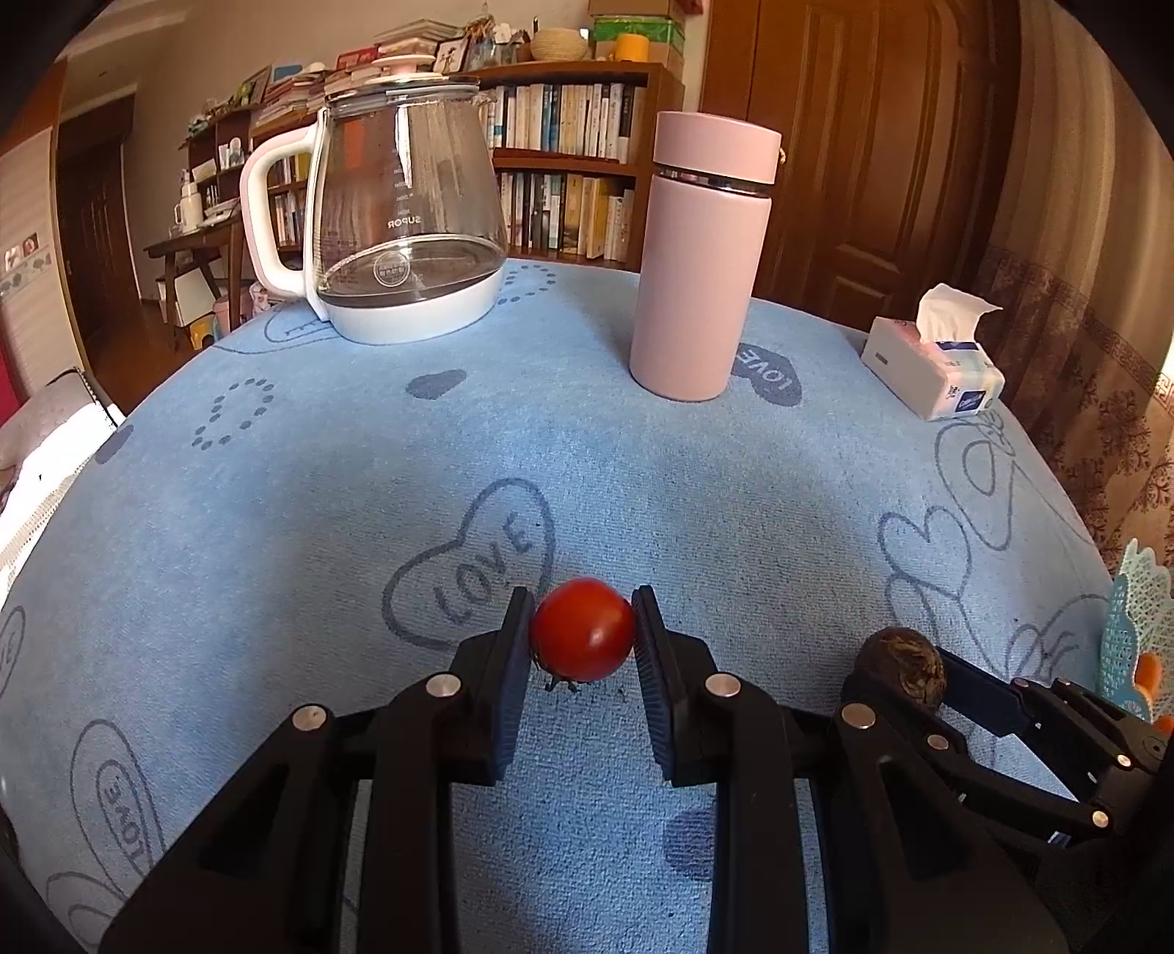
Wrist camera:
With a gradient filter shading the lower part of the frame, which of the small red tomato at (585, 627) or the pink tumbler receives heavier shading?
the small red tomato
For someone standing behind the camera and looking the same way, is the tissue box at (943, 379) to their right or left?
right
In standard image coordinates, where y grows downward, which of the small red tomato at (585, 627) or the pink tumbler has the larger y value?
the small red tomato
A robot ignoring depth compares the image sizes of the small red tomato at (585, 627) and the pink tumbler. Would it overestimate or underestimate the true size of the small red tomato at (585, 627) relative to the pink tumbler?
overestimate
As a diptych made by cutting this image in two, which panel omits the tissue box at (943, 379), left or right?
left
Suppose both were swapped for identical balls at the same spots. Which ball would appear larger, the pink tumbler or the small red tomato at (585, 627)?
the small red tomato
